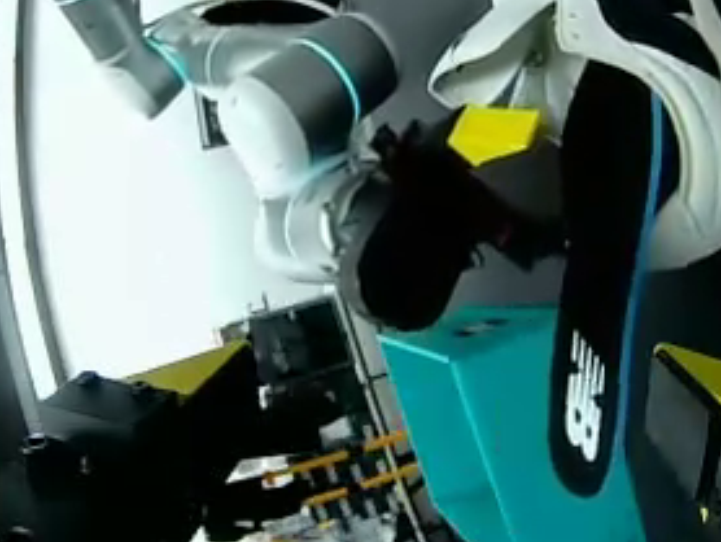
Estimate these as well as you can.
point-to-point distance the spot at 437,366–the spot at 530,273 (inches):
12.0
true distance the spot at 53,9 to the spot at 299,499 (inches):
133.5
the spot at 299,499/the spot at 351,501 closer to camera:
spot at 299,499
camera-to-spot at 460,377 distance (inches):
18.3
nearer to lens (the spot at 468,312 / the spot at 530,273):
spot at 530,273
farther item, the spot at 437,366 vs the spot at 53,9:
spot at 53,9
